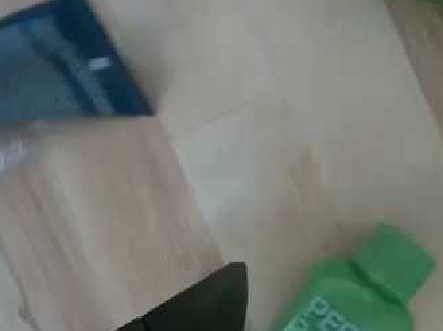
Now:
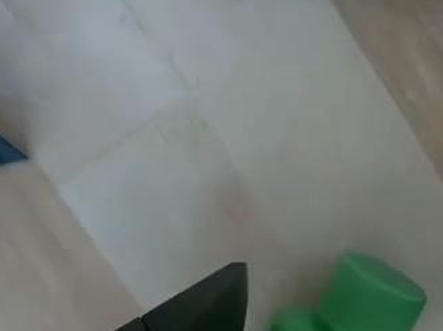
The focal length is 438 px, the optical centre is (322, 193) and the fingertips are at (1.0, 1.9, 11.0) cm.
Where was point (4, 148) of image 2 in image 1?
[139, 104]
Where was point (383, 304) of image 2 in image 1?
[405, 259]
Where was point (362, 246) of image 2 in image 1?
[394, 222]
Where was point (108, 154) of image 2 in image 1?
[214, 123]
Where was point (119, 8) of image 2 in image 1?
[243, 18]
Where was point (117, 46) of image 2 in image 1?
[236, 45]
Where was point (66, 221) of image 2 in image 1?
[173, 169]
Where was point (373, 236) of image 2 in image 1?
[402, 216]
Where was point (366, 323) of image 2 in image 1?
[391, 271]
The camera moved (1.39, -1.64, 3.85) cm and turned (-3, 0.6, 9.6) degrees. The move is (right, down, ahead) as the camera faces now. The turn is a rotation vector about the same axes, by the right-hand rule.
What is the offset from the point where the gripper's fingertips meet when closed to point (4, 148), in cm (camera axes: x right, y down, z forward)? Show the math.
In image 1: (139, 104)
Lens distortion: small
Without the rotation = (139, 104) rotated by (3, -0.6, -9.6) degrees = (117, 112)
Parallax in x = 117 − 4 = 113 px
Pixels from centre = 117 − 322 = -205 px
Depth = (focal length × move right − pixels from centre × move ahead) / parallax = (438 × 1.39 − (-205) × 3.85) / 113 = (608.82 − (-789.25)) / 113 = 1398.07 / 113 = 12.4 cm
Right of the camera = (x − centre x) × depth / focal length = (4 − 322) × 12.4 / 438 = -9.0 cm
Down from the camera = (y − centre y) × depth / focal length = (148 − 193) × 12.4 / 438 = -1.3 cm
From the fingertips = (right, down, depth) − fingertips = (-9.0, -1.3, 12.4) − (1.0, 1.9, 11.0) = (-10.0, -3.2, 1.4) cm
Between the fingers? no
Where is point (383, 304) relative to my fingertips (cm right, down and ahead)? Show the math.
In image 1: (405, 259)
Lens distortion: small
Without the rotation = (405, 259) rotated by (3, -0.6, -9.6) degrees = (408, 221)
Parallax in y = 221 − 304 = -83 px
Pixels from centre = 221 − 193 = 28 px
Depth = (focal length × move down − pixels from centre × move ahead) / parallax = (438 × (-1.64) − 28 × 3.85) / (-83) = (-718.32 − 107.8) / (-83) = -826.12 / (-83) = 10.0 cm
Right of the camera = (x − centre x) × depth / focal length = (383 − 322) × 10.0 / 438 = 1.4 cm
Down from the camera = (y − centre y) × depth / focal length = (304 − 193) × 10.0 / 438 = 2.5 cm
From the fingertips = (right, down, depth) − fingertips = (1.4, 2.5, 10.0) − (1.0, 1.9, 11.0) = (0.4, 0.6, -1.0) cm
Between the fingers? yes
